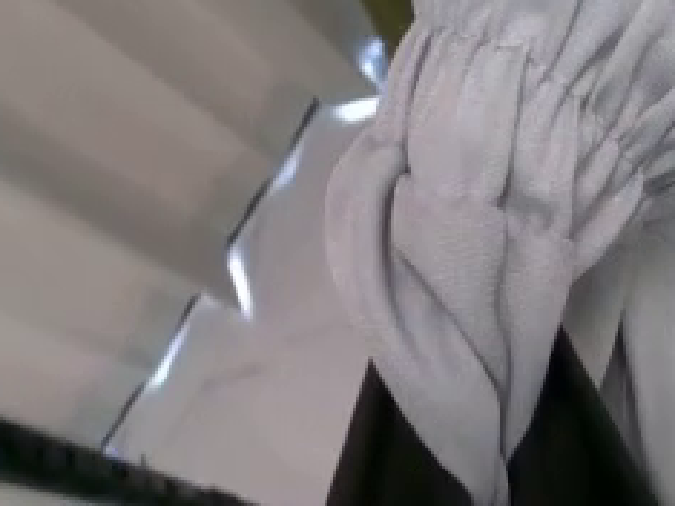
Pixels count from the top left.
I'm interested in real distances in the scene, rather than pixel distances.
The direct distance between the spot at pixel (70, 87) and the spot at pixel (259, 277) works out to 0.4 metres.
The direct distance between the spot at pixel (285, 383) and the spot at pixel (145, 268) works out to 0.3 metres.
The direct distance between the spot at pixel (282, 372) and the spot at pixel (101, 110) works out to 0.5 metres.
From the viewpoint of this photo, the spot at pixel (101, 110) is 1.4 metres away.
